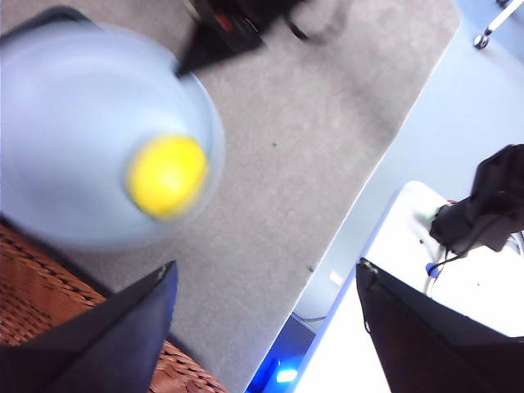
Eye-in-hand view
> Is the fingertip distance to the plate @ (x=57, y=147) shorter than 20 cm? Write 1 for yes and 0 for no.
0
